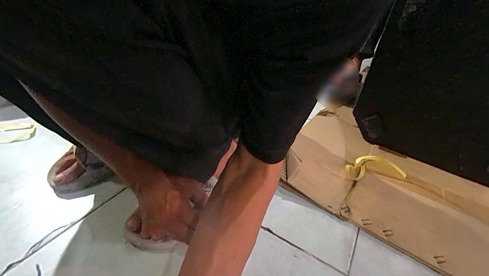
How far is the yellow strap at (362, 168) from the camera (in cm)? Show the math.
Edge pixels: (346, 176), (406, 173)
Physical span ≈ 13.3 cm
Span in the image = √((406 − 346)² + (176 − 173)²) = 60 px
Focal length ≈ 230 px
Depth = focal length × physical span ÷ span in the image = 230 × 13.3 ÷ 60 = 51.0 cm
